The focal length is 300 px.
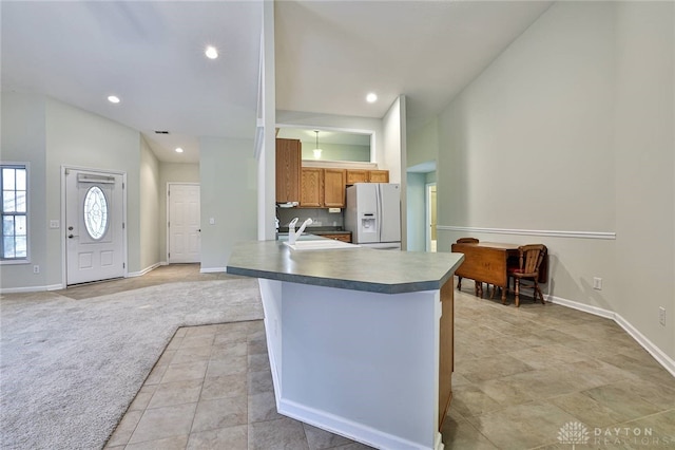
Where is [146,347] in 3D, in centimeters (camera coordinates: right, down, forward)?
(-167, 106, 260)

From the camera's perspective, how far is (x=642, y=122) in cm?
253

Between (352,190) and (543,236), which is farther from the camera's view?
(352,190)

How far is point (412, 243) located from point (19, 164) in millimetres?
7920

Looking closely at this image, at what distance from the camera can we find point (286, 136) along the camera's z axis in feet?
22.9

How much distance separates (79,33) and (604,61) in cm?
586

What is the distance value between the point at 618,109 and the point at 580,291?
6.40ft

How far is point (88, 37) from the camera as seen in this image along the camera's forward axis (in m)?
3.56

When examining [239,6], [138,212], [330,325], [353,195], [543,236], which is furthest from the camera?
[138,212]

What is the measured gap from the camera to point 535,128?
12.6ft

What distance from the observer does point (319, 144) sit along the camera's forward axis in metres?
7.49

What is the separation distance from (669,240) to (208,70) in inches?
207

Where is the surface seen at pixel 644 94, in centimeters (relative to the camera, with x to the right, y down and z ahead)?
(258, -109, 250)

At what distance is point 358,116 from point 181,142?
12.8 ft

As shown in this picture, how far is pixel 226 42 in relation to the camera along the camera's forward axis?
12.1ft

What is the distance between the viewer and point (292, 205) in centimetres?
479

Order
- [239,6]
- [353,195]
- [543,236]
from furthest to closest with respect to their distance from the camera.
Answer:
[353,195] → [543,236] → [239,6]

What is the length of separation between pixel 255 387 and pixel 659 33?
397cm

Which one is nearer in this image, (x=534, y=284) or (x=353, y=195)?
(x=534, y=284)

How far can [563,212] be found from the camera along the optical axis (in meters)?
3.53

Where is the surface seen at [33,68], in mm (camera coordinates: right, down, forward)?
(-4103, -2112, 4016)

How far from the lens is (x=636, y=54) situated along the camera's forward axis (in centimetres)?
262

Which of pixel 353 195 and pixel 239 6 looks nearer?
pixel 239 6
